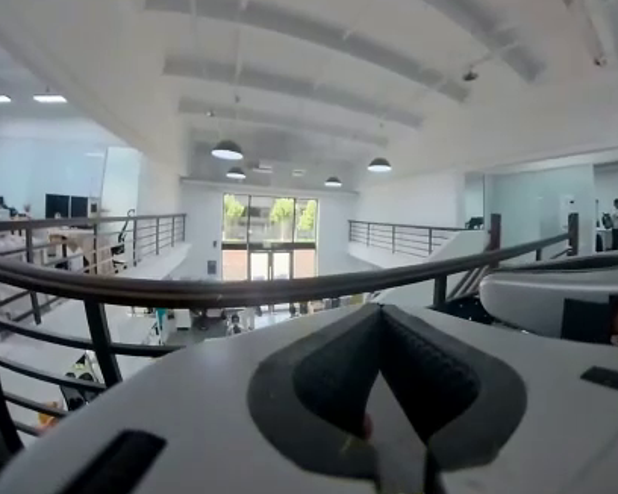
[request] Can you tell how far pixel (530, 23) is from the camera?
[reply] About 104 cm
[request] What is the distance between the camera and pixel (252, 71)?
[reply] About 350 cm
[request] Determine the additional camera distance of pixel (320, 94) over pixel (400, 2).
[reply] About 236 cm
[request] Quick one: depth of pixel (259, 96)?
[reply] About 400 cm
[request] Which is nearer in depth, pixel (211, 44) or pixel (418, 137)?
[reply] Pixel (211, 44)
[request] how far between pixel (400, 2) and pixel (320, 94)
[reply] About 249 cm
